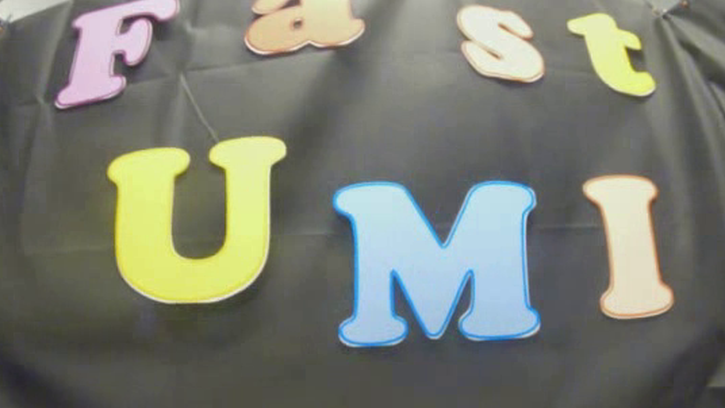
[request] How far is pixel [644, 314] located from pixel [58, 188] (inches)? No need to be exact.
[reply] roughly 50 inches
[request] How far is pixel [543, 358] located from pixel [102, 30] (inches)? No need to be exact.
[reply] roughly 52 inches
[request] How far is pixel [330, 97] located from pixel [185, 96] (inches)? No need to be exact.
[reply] roughly 12 inches
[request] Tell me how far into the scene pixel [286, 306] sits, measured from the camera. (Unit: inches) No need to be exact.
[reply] roughly 28 inches
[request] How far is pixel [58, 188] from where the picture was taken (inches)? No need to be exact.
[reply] roughly 30 inches
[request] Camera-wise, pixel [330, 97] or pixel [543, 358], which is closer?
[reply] pixel [543, 358]
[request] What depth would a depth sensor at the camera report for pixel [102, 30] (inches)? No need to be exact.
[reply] roughly 35 inches
